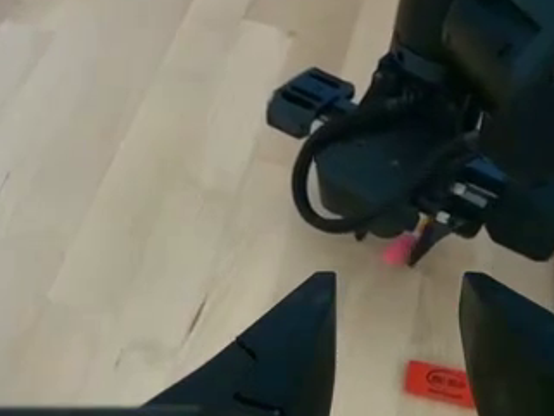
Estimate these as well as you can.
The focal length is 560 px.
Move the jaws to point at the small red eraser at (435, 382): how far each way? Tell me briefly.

Adjust 1.7 inches right and 6.5 inches down.

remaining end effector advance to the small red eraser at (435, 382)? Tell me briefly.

Looks like 7.6 inches.

